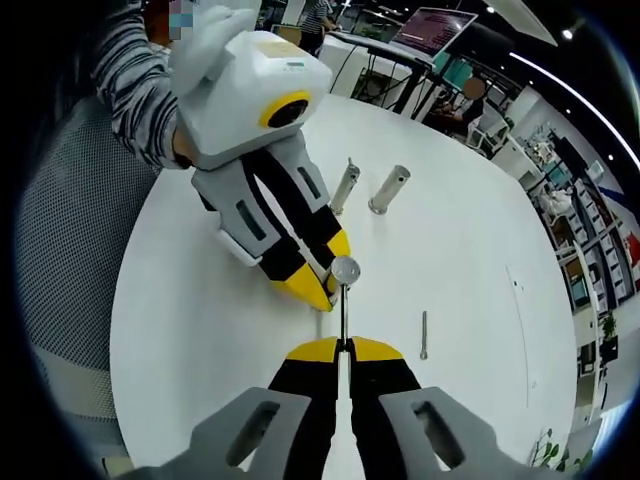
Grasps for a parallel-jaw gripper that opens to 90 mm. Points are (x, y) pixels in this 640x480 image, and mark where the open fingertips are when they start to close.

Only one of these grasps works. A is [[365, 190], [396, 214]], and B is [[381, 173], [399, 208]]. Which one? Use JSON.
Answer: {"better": "B", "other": "misses"}

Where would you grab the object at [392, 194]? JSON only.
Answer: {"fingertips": [[375, 178], [404, 200]]}

